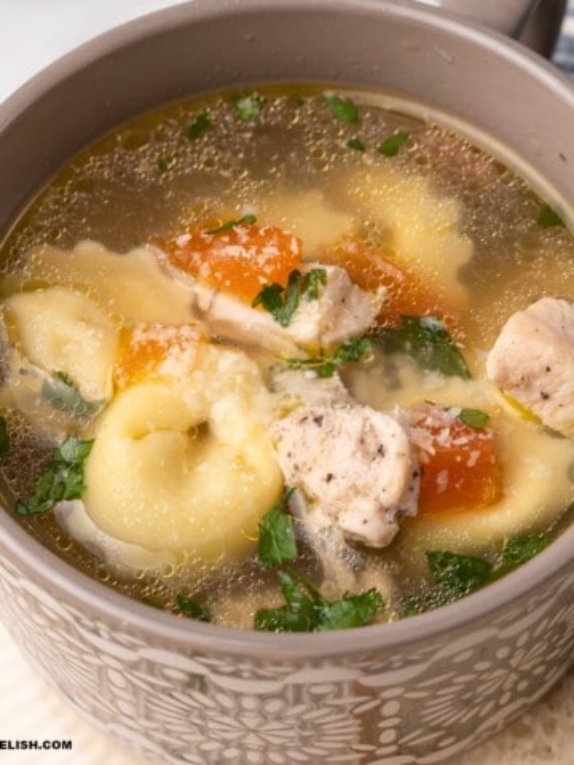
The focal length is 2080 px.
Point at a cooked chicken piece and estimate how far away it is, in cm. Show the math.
Pixel: (305, 322)
Endpoints: (195, 313), (375, 314)
Apparent size = √((375 − 195)² + (314 − 313)²) = 180 px
Physical size ≈ 3.3 cm
Depth = focal length × physical size ÷ apparent size = 2080 × 3.3 ÷ 180 = 38.1 cm
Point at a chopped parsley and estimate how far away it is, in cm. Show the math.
Pixel: (316, 608)
Endpoints: (257, 611), (381, 608)
Apparent size = √((381 − 257)² + (611 − 608)²) = 124 px
Physical size ≈ 2.1 cm
Depth = focal length × physical size ÷ apparent size = 2080 × 2.1 ÷ 124 = 35.2 cm
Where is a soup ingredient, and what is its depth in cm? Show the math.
Pixel: (187, 459)
Endpoints: (131, 542), (251, 360)
Apparent size = √((251 − 131)² + (542 − 360)²) = 218 px
Physical size ≈ 3.8 cm
Depth = focal length × physical size ÷ apparent size = 2080 × 3.8 ÷ 218 = 36.3 cm
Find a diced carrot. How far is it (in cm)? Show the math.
Pixel: (236, 257)
Endpoints: (168, 254), (300, 260)
Apparent size = √((300 − 168)² + (260 − 254)²) = 132 px
Physical size ≈ 2.5 cm
Depth = focal length × physical size ÷ apparent size = 2080 × 2.5 ÷ 132 = 39.4 cm
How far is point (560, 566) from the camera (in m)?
0.321
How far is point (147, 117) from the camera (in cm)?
41.5
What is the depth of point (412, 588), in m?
0.352
